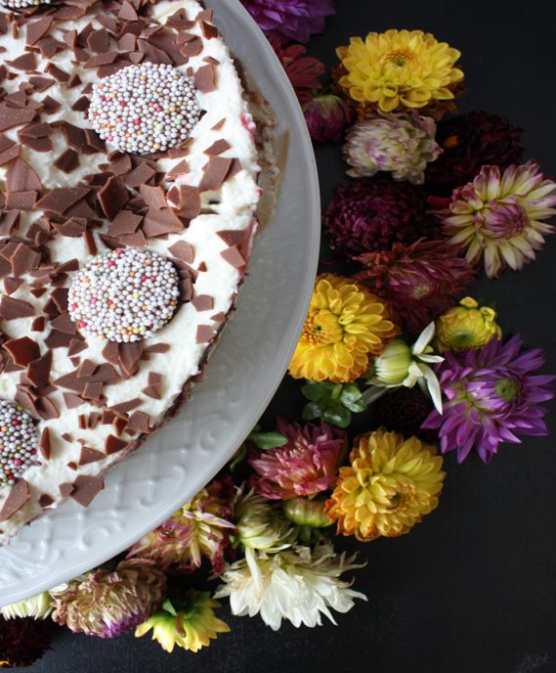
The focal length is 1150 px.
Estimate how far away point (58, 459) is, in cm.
34.0
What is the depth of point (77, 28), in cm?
35.0
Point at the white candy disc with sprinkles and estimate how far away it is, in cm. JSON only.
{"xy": [145, 108], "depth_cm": 33.9}
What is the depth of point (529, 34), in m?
0.445
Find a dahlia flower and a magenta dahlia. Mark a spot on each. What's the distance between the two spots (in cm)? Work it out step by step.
Dahlia flower: pixel (291, 586), depth ≈ 40.3 cm
Magenta dahlia: pixel (491, 398), depth ≈ 40.6 cm
Difference in the image plane ≈ 9.7 cm
Depth difference = 40.6 - 40.3 = 0.3 cm
Distance = √(difference in the image plane² + depth difference²) = √(9.7² + 0.3²) = 9.7 cm
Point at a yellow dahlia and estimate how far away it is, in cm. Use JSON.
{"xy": [399, 70], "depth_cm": 40.6}
